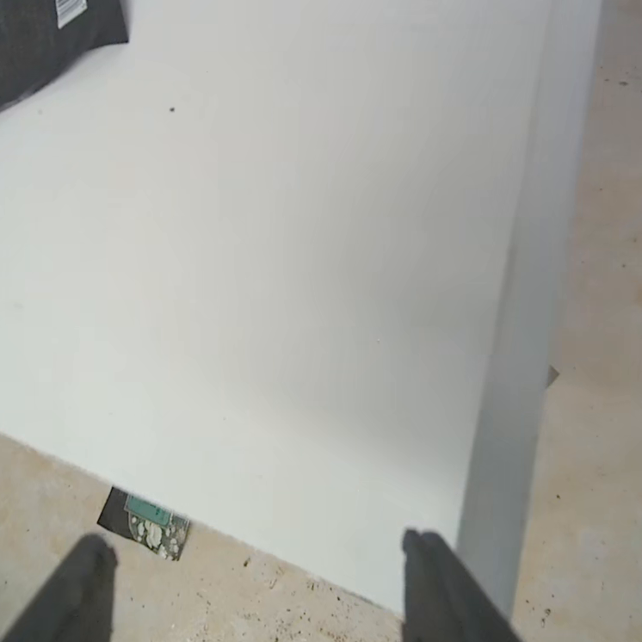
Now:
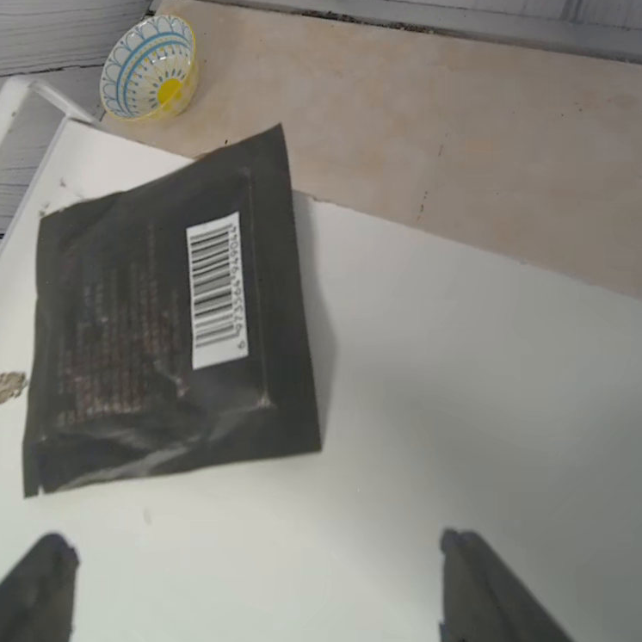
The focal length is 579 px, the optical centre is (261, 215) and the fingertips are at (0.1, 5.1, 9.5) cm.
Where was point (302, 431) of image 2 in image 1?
[117, 34]
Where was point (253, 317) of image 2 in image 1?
out of view
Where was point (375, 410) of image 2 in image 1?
[160, 8]
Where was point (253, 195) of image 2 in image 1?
out of view
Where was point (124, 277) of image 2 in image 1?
[16, 6]
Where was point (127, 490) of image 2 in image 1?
[27, 104]
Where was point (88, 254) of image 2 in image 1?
out of view
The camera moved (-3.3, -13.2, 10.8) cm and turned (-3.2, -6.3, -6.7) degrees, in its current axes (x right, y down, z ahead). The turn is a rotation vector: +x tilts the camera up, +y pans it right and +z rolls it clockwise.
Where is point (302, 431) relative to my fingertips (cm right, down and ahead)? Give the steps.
In image 1: (117, 34)
Lens distortion: small, but non-square pixels can throw off triangulation
Depth by eye ≈ 12.8 cm
Right of the camera ≈ 0.9 cm
Down from the camera ≈ 4.4 cm
From the fingertips = (right, down, depth) - fingertips = (0.9, 4.4, 12.8) - (0.1, 5.1, 9.5) = (0.8, -0.7, 3.3) cm
If I closed now, would that point be between the fingertips? no
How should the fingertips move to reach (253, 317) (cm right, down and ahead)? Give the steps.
In image 1: out of view, so can't triangulate
Depth by eye ≈ 14.0 cm
Right of the camera ≈ -0.2 cm
Down from the camera ≈ 2.3 cm
From the fingertips = (right, down, depth) - fingertips = (-0.2, 2.3, 14.0) - (0.1, 5.1, 9.5) = (-0.3, -2.8, 4.5) cm
If I closed now, would that point be between the fingertips? no
